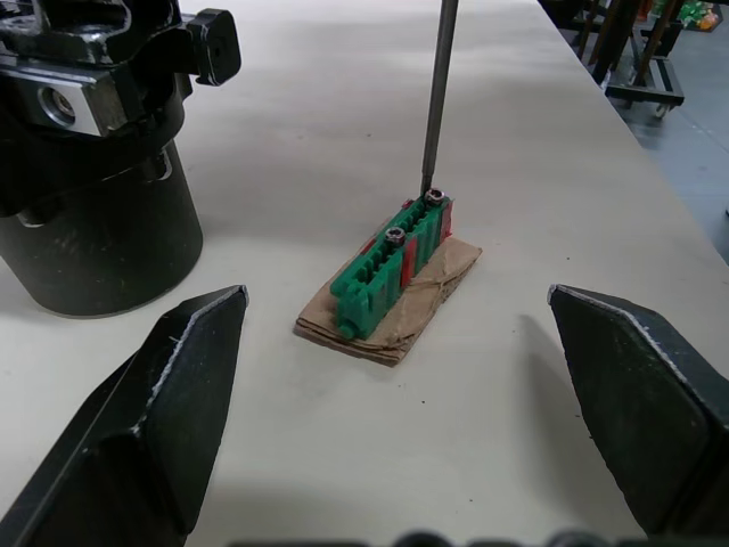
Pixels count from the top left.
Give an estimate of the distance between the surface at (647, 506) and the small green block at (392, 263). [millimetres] around 63 mm
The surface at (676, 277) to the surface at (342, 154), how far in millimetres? around 115 mm
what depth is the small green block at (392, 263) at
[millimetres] around 103 mm
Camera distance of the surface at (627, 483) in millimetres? around 73 mm
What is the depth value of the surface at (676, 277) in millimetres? around 122 mm
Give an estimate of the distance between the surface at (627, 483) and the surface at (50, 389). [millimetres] around 114 mm
